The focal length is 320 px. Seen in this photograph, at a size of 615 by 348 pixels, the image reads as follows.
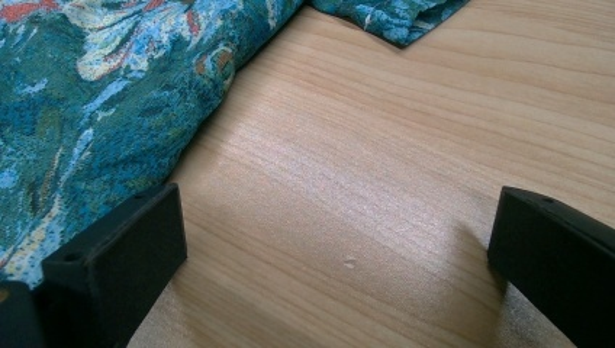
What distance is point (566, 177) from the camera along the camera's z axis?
107 millimetres

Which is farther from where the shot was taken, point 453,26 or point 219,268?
point 453,26

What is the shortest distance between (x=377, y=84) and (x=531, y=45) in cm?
7.3

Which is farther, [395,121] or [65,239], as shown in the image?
[395,121]

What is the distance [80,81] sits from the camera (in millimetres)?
122

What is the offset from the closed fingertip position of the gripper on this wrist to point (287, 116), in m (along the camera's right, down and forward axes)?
(-0.016, -0.028, 0.007)

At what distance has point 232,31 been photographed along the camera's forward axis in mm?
114

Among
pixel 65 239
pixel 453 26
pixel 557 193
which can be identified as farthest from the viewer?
pixel 453 26

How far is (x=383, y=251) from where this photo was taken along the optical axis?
0.314 ft

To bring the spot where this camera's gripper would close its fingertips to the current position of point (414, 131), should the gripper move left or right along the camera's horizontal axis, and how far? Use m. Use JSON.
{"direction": "right", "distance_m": 0.031}

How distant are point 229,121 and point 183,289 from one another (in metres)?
0.06

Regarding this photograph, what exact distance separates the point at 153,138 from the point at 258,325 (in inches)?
2.50

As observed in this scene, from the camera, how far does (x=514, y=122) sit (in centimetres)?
11.8

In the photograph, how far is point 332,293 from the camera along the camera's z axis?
3.56 inches

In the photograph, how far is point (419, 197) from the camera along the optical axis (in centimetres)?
10.4

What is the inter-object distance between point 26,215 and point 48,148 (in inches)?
0.98

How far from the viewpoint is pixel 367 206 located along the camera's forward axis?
0.10 metres

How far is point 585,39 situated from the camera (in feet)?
0.45

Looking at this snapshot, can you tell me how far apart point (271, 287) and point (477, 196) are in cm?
7.3

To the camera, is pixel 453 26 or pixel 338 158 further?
pixel 453 26

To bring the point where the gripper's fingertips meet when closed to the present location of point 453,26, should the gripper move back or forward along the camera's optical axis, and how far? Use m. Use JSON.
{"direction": "forward", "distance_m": 0.030}

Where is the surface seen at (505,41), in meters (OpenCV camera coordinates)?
(0.087, -0.058, 0.138)

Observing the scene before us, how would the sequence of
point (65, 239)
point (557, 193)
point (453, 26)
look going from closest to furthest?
point (65, 239) → point (557, 193) → point (453, 26)

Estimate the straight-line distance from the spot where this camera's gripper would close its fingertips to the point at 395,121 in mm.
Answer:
36

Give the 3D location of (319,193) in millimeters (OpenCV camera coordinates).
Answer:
(4, 7, 105)

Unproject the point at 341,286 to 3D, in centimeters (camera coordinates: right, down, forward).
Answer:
(1.0, 3.3, 9.1)

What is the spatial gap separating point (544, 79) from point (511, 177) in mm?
52
